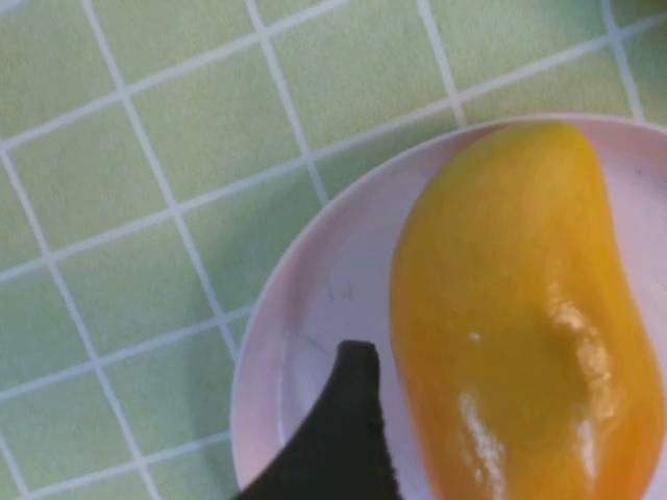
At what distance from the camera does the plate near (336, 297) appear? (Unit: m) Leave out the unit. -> 0.21
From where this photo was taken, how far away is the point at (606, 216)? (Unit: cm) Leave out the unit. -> 16
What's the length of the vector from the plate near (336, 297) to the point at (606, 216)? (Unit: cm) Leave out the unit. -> 9
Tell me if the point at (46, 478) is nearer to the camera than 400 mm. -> yes
